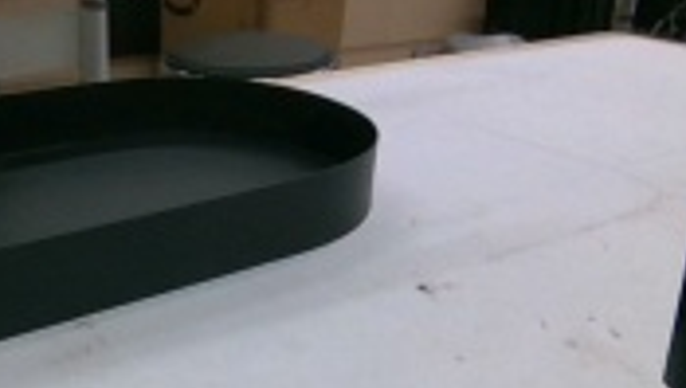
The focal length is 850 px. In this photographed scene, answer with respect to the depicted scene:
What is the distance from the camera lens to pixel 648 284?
31.7cm

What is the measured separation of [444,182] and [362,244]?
84 mm

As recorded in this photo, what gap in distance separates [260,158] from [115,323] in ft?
0.533

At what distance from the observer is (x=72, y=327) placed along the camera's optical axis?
0.252m

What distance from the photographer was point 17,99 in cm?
37.8

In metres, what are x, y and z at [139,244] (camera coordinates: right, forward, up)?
(-0.064, 0.262, -0.016)

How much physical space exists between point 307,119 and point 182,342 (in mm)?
181

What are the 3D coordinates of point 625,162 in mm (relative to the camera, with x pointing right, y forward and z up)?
(133, 444, 15)

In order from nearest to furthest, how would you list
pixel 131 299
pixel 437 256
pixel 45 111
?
pixel 131 299, pixel 437 256, pixel 45 111

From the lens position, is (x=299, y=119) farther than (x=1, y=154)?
Yes

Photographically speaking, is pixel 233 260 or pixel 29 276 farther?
pixel 233 260

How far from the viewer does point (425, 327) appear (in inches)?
10.79

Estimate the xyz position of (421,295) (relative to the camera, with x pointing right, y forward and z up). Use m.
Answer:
(0.024, 0.292, -0.034)

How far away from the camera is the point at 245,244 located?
29.5 cm

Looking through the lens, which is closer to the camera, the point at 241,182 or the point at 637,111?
the point at 241,182

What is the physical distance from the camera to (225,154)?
410 millimetres

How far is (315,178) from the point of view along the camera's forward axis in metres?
0.307

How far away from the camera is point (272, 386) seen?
23.5 centimetres

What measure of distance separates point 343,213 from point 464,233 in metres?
0.050

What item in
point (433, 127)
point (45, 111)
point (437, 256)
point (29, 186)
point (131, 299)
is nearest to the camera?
point (131, 299)

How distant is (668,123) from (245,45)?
1.139m

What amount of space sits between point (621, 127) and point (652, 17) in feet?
11.758

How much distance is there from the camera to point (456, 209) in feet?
1.207
